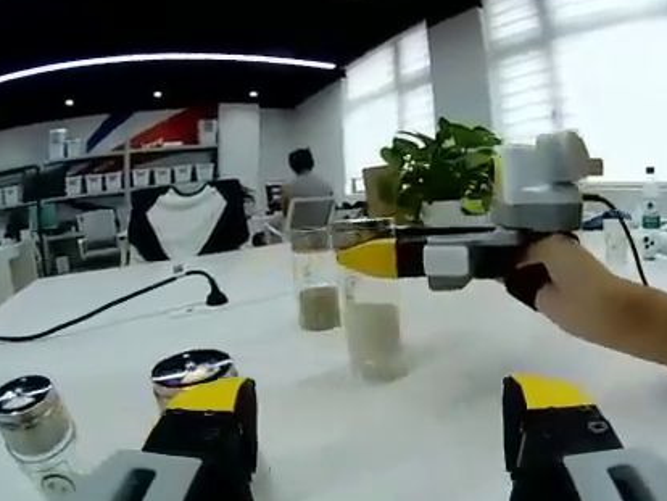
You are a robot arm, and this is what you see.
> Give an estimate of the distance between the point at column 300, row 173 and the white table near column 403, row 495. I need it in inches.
It comes to 110.0 inches.
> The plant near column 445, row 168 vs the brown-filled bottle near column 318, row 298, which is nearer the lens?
The nearer one is the brown-filled bottle.
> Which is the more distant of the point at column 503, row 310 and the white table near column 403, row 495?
The point at column 503, row 310, by depth.
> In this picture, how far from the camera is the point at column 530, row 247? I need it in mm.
Somewhere near 205 millimetres.
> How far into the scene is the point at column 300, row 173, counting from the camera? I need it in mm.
I'd estimate 2812 millimetres.
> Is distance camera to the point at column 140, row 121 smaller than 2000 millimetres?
no
